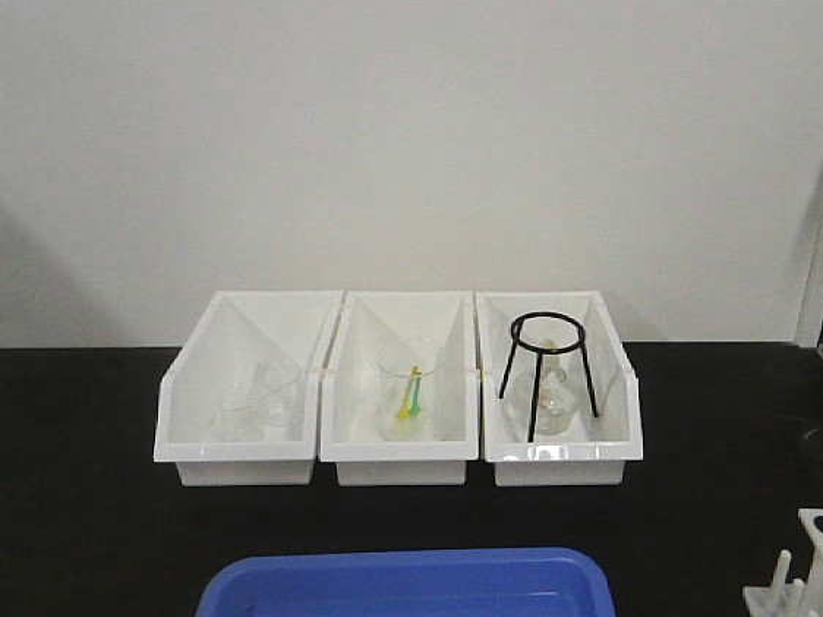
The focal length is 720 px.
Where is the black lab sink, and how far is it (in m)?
(816, 450), 0.785 m
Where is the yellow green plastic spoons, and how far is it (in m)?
(412, 406), 0.818 m
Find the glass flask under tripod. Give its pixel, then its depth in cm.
(548, 405), 82.0 cm
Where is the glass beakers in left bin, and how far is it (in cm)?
(245, 405), 85.3 cm
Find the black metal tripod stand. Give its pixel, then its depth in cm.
(517, 326), 88.8 cm
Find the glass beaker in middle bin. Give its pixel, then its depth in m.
(409, 399), 0.833 m
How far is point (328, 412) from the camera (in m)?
0.716
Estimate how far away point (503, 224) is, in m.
0.921
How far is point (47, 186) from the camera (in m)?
0.889
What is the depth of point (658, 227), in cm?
92.0
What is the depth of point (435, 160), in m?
0.884
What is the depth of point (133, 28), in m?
0.816
